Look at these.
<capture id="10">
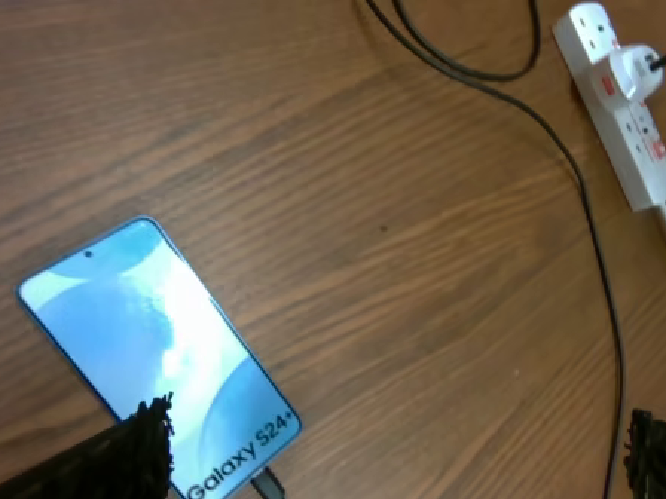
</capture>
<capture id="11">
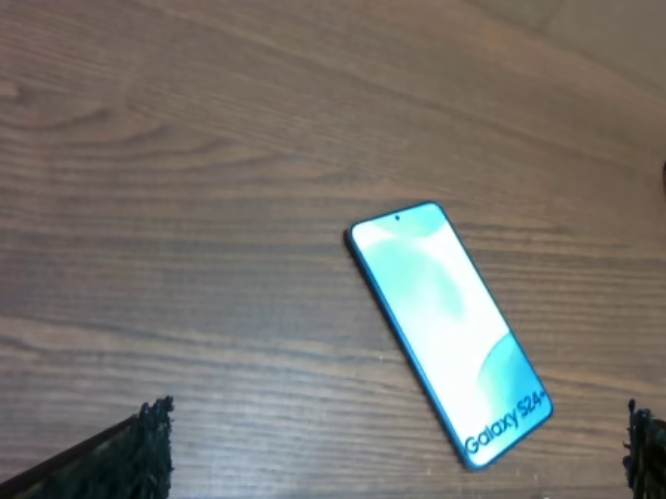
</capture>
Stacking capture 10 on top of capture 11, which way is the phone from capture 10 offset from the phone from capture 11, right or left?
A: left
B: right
A
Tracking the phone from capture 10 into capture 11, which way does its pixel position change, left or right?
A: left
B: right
B
